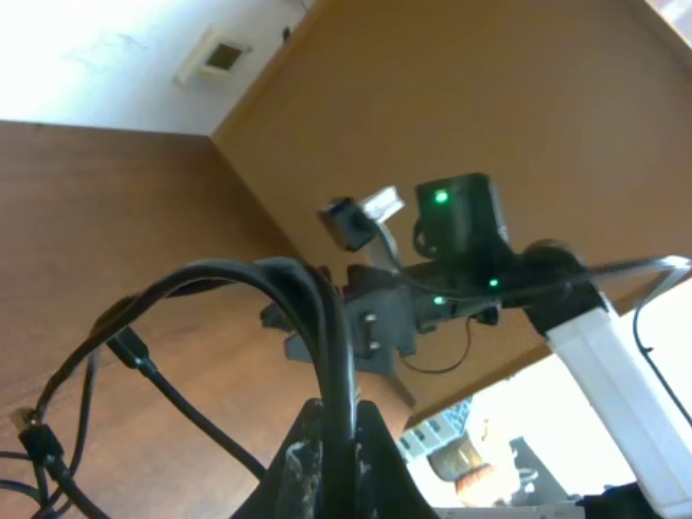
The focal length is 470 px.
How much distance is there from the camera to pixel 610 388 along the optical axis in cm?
36.8

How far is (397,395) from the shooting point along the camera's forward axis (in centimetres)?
102.3

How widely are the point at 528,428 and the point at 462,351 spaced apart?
194.3 cm

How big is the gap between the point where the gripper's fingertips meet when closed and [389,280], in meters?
0.266

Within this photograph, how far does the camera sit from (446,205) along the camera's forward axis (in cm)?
40.1

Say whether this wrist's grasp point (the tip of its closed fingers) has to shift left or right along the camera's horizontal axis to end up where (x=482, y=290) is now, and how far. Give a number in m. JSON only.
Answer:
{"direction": "right", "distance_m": 0.115}

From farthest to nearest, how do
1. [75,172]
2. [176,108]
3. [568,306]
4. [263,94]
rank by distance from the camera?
[263,94], [176,108], [75,172], [568,306]

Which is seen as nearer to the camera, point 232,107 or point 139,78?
point 139,78

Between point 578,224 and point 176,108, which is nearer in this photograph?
point 578,224

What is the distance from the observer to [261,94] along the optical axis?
1080 mm

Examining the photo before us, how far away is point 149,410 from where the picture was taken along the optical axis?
574 mm

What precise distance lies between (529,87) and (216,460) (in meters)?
0.802

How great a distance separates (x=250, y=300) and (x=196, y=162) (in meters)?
0.361

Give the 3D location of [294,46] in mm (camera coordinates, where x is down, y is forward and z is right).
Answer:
(-467, 1026, -112)

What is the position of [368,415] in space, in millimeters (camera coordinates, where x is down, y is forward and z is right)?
(28, 84, 4)

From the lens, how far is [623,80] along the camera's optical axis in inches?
31.03

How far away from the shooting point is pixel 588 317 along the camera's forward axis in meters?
0.363

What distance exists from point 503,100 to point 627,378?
2.119 feet

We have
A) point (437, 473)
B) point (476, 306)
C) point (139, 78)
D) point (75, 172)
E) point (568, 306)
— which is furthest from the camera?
point (437, 473)

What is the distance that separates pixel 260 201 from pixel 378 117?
0.349 meters

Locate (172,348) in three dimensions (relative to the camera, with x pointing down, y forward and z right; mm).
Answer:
(125, 662, -246)

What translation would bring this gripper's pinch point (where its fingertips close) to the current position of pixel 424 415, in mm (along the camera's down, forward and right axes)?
(310, 932, 173)

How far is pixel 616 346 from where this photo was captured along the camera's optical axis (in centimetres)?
36.1

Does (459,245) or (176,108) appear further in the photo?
(176,108)

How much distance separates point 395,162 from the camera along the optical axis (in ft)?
3.204

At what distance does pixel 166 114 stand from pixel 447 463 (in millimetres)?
2229

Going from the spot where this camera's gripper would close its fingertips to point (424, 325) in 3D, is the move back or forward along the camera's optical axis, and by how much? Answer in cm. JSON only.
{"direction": "forward", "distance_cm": 29.0}
